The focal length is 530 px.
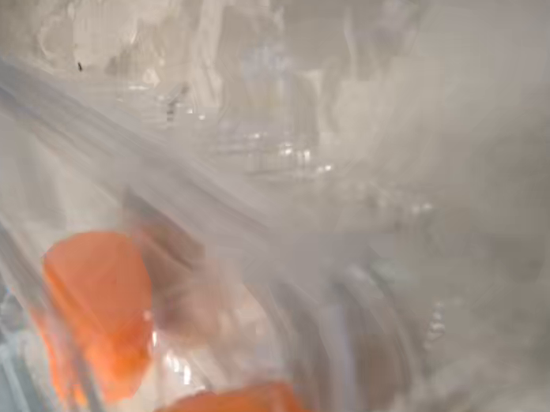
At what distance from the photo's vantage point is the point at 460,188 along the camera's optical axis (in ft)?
0.375

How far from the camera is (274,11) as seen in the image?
13.7 centimetres

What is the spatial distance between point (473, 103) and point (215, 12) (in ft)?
0.241

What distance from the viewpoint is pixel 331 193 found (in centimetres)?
13.5

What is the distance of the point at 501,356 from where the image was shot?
0.379 ft

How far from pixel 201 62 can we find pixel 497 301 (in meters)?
0.094

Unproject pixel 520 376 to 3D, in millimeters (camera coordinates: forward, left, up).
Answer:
(114, -39, -28)

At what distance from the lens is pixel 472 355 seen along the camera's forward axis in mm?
119

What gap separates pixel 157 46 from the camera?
0.584ft

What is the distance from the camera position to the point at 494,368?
0.117 meters

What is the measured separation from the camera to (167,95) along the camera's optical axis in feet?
0.583

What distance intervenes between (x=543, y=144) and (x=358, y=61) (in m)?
0.036

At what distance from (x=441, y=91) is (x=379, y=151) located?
16 millimetres

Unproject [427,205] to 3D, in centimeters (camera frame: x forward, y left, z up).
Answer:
(12.0, -2.7, 0.0)

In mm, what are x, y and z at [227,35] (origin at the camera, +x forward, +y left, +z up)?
(152, 13, 44)

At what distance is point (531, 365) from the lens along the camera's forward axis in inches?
4.42

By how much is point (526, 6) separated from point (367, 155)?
0.121 feet

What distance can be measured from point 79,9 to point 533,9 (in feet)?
0.571
